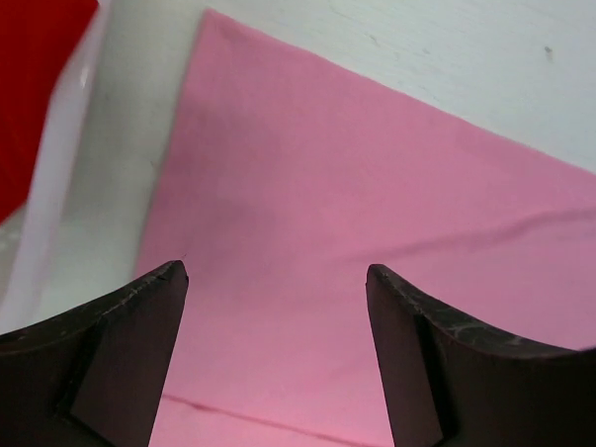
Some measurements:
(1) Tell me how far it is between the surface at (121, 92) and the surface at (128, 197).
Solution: 6.6 cm
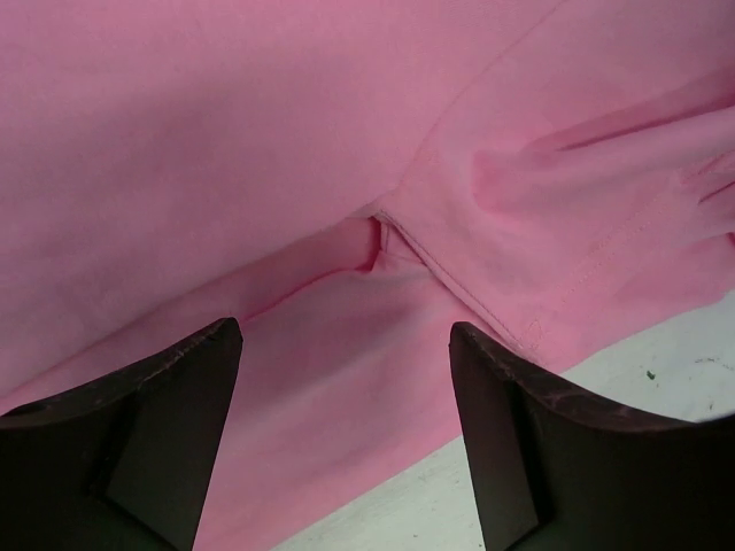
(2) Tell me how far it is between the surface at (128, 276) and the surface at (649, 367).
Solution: 25.4 cm
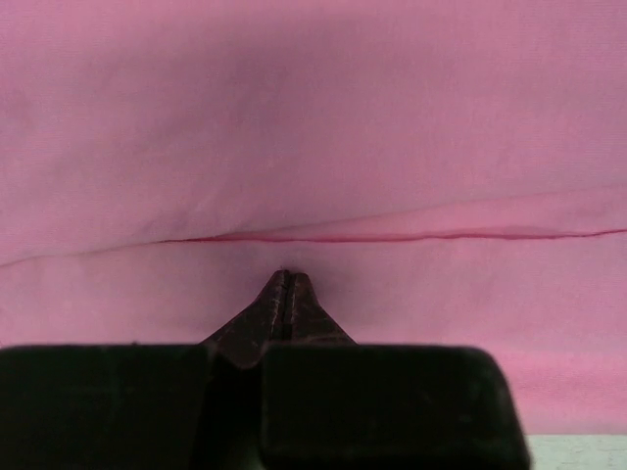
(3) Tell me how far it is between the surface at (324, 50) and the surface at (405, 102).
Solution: 3.0 cm
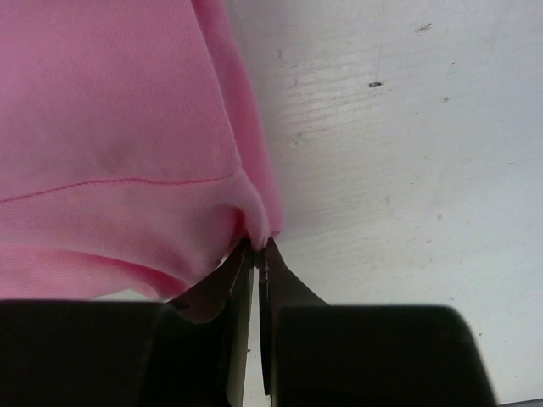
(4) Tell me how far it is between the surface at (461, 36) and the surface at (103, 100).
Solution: 12.0 cm
